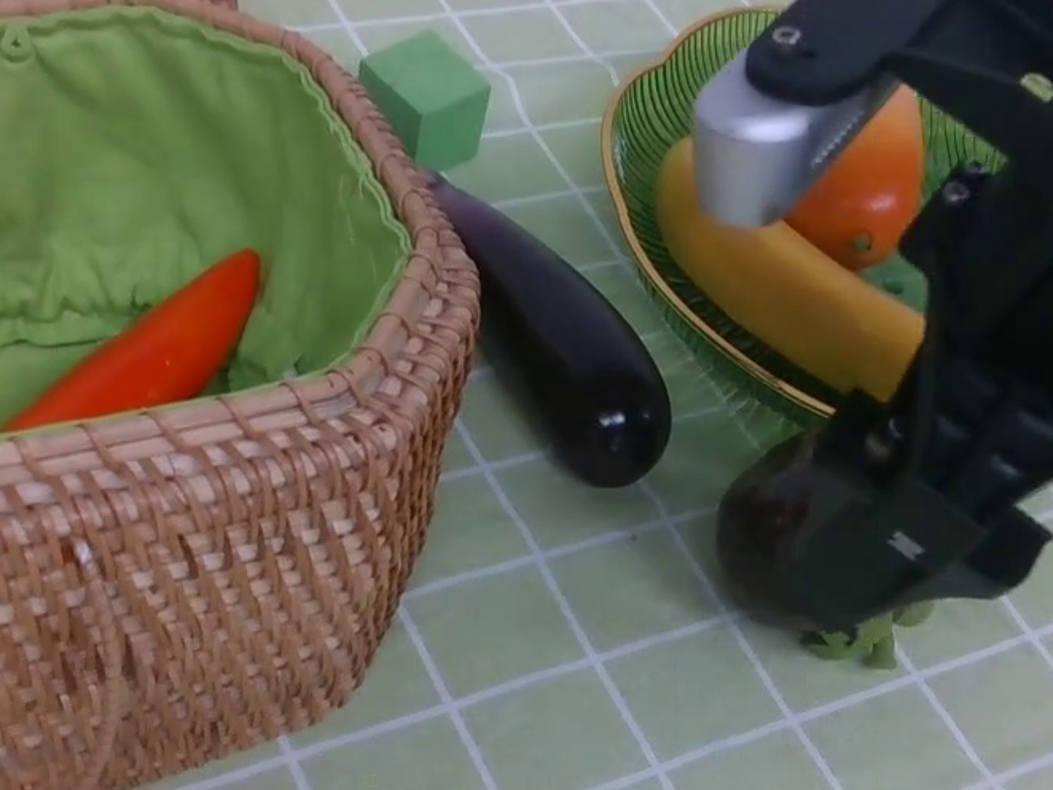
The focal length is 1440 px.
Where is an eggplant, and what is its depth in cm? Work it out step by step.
Location: (556, 343)
Opposite edges: (499, 346), (598, 291)
Apparent size = sqrt((598 - 499)**2 + (346 - 291)**2) = 113 px
True size ~ 3.7 cm
Distance = focal length * true size / apparent size = 1440 * 3.7 / 113 = 47.2 cm
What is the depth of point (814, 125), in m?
0.303
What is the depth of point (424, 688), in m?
0.414
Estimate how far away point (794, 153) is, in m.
0.303
